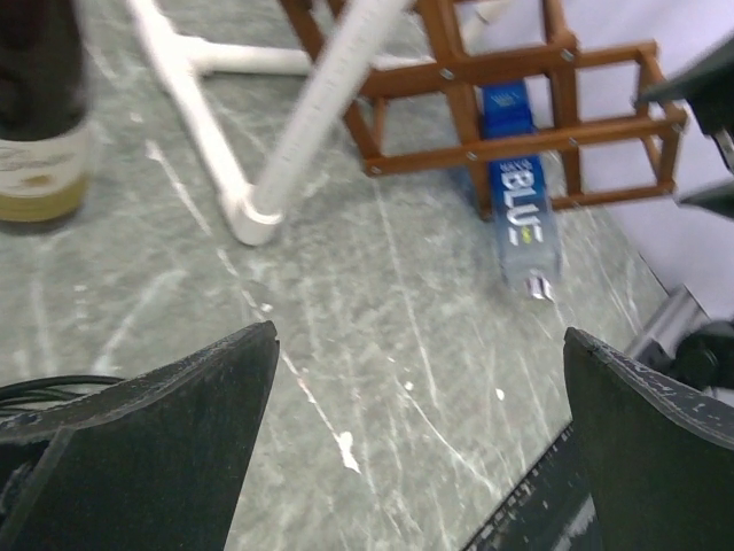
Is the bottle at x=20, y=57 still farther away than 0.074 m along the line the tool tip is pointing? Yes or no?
Yes.
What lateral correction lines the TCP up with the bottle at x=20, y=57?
Left 19.7 cm.
